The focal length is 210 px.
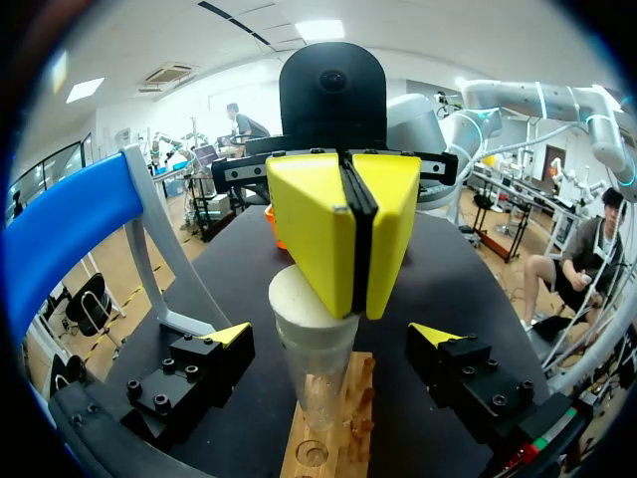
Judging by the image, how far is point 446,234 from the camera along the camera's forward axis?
1.759ft

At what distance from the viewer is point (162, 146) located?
6.629 feet

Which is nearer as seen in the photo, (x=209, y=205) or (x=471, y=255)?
(x=471, y=255)

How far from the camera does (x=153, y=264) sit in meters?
1.630

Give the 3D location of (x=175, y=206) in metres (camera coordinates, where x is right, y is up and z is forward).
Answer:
(-2.820, 0.786, 3.099)

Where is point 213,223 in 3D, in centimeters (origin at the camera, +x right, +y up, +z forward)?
(-133.1, 29.7, 217.8)

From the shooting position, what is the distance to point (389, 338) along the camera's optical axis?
271mm

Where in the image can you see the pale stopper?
[297, 309]

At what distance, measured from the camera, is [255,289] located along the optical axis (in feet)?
1.159

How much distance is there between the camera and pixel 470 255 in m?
0.445

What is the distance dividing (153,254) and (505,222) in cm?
512.0

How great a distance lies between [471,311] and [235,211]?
265.4 centimetres

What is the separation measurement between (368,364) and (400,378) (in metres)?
0.051

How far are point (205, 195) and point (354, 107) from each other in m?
2.822

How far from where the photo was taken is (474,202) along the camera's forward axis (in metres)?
3.346

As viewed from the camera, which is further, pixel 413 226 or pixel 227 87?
pixel 227 87

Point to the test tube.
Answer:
(317, 382)

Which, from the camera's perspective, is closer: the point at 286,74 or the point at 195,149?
the point at 286,74

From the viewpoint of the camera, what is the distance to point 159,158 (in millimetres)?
1927
